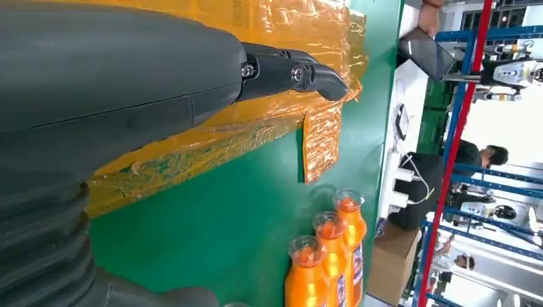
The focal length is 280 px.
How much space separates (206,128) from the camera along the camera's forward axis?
27.7 cm

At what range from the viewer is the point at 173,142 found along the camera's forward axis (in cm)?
25.1

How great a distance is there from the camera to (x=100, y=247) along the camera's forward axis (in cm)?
21.5

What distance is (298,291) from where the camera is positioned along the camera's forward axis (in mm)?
455
